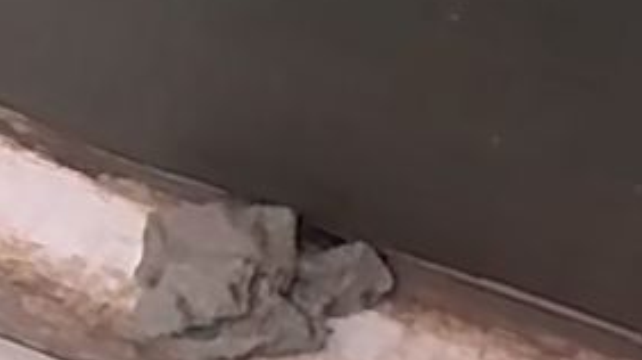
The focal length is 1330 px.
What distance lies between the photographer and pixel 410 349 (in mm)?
465

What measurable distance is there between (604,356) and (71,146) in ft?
0.663

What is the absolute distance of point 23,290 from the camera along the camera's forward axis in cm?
46.7

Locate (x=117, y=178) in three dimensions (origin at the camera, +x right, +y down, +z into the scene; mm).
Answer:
(-73, 0, 477)

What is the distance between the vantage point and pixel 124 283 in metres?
0.467

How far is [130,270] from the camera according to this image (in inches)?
18.37

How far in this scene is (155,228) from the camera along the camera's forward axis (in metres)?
0.456

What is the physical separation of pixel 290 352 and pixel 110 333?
63 mm

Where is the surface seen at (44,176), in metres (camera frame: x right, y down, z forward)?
(-0.099, -0.001, 0.476)

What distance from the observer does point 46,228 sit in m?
0.473

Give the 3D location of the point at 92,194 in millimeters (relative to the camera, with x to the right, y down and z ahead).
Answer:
(-82, 5, 475)

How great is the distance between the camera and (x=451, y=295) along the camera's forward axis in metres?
0.470

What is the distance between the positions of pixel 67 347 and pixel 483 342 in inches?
5.70

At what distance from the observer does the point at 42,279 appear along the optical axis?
0.468 m

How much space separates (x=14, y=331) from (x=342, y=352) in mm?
114

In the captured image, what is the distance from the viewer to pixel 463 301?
1.541 feet
